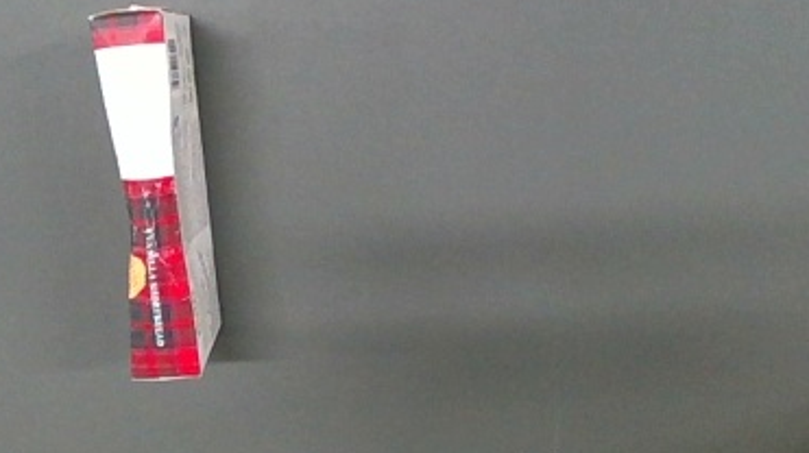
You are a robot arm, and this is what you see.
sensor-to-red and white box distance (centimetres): 44.1
